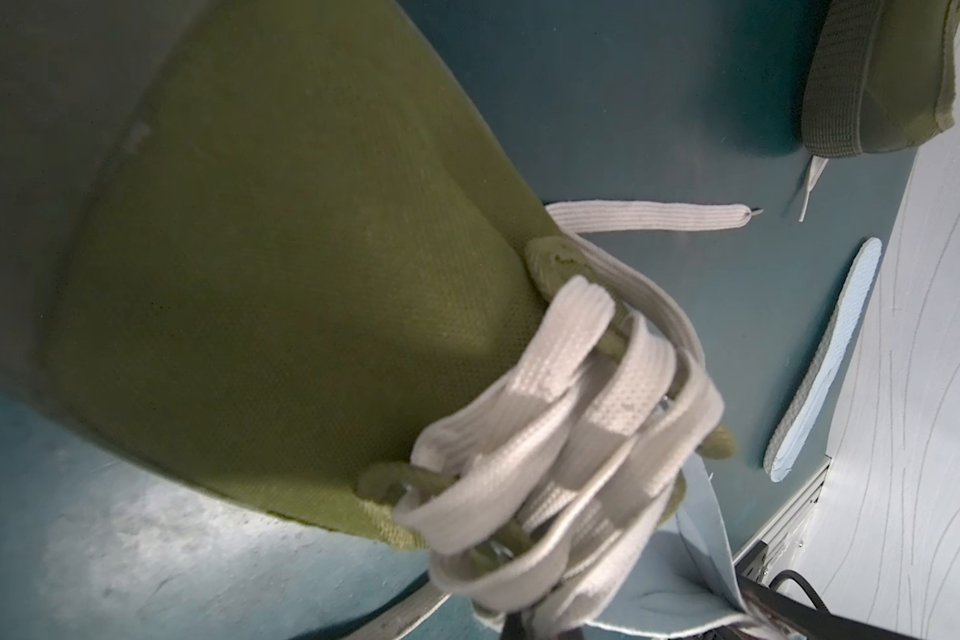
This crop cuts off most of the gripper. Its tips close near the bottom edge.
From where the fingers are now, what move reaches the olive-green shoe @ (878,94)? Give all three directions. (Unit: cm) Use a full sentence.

From the current fingertip position, the olive-green shoe @ (878,94) is reached by moving 17.1 centimetres right, 10.7 centimetres up and 18.8 centimetres forward.

